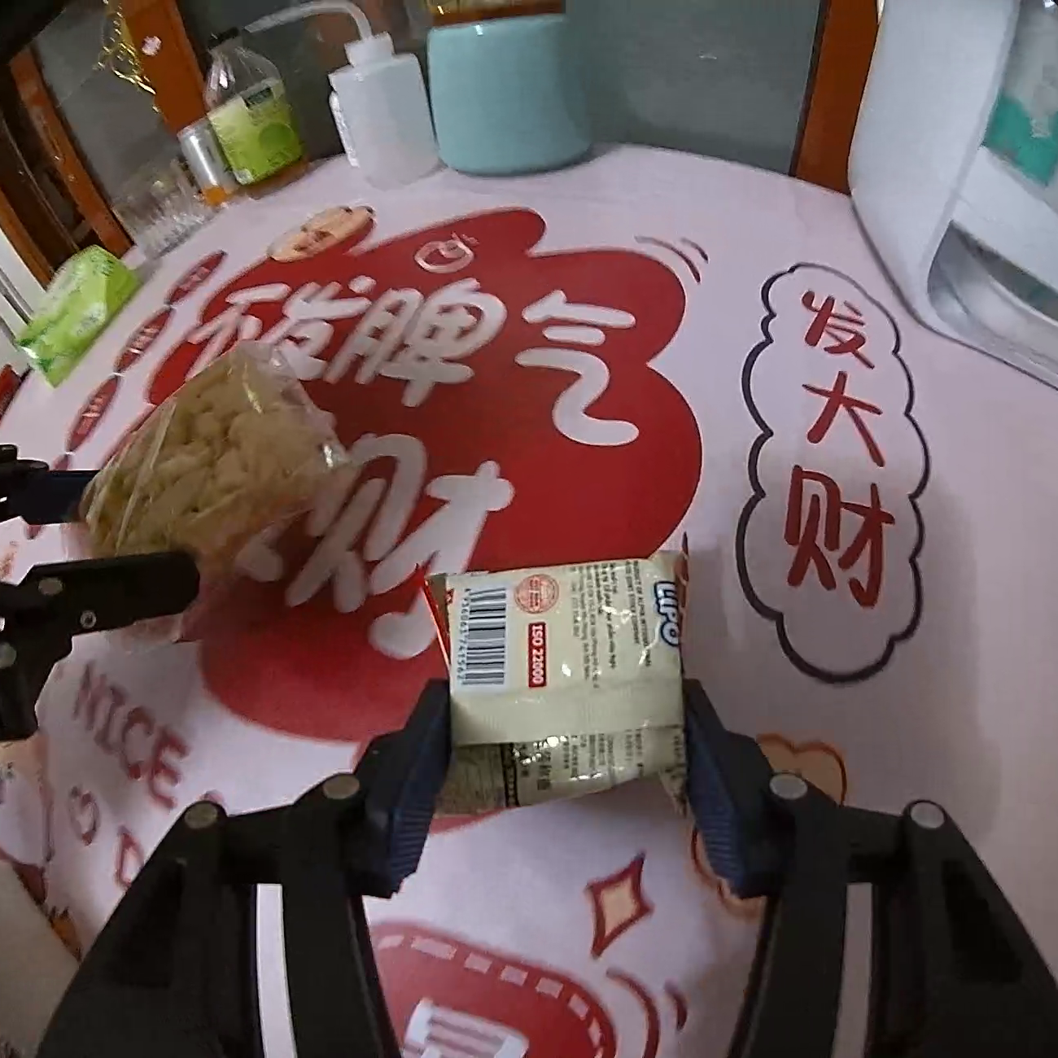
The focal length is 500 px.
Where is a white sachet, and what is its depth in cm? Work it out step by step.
Position in the image: (574, 651)
Edges: (451, 694), (681, 668)
Span in pixels = √((681 - 451)² + (694 - 668)²) = 231 px
Physical span ≈ 5.0 cm
Distance from the camera = focal length × physical span / span in pixels = 500 × 5.0 / 231 = 10.8 cm
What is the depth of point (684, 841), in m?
0.12
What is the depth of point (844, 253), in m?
0.22
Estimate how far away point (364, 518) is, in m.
0.17
